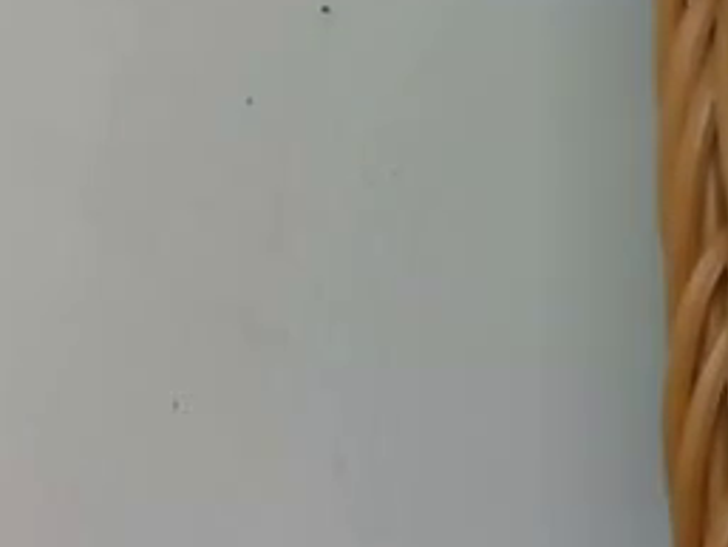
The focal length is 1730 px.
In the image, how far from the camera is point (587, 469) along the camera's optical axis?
0.326 meters

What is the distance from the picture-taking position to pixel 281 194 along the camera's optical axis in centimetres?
29.7

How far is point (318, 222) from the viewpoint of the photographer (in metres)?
0.300

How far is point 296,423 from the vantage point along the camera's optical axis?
296 millimetres

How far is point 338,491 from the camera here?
300 mm

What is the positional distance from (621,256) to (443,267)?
0.133 feet

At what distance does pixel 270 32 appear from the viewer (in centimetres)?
29.7

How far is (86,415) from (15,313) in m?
0.020

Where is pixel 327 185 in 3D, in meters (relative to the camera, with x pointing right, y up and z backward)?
(-0.006, 0.015, -0.301)

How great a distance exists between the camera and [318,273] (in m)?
0.299

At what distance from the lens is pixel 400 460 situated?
12.06 inches

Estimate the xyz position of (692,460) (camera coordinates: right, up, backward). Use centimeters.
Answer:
(3.0, -1.7, -15.5)

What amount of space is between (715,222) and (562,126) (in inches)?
6.73

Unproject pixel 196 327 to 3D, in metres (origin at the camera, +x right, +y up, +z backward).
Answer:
(-0.027, -0.009, -0.288)

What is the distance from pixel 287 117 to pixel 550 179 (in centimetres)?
5.6

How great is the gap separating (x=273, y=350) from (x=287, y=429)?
0.045 feet

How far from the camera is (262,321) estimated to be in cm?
29.4

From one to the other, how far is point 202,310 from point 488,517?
6.8 cm
